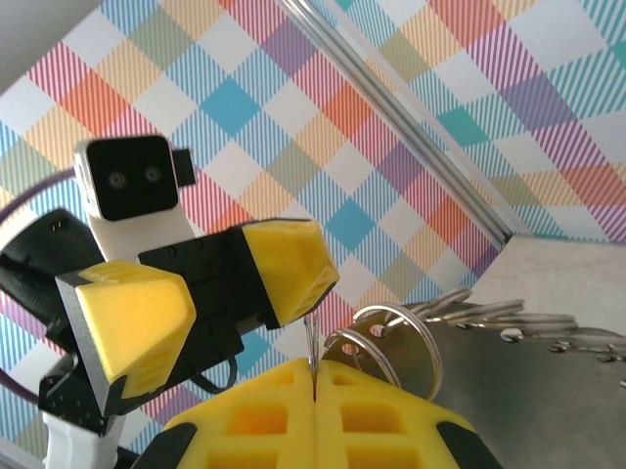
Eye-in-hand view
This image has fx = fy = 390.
estimated 3D distance, point (424,79) to point (617,289): 47 cm
estimated 3D distance, point (529,254) to point (603,129): 34 cm
estimated 3D distance, point (200,26) to point (542,208): 76 cm
closest to lens, point (200,26) or point (603,129): point (603,129)
point (424,79) observed depth: 70 cm
greater camera distance (point (617,289), point (183,94)): point (183,94)
distance camera to point (542,208): 76 cm
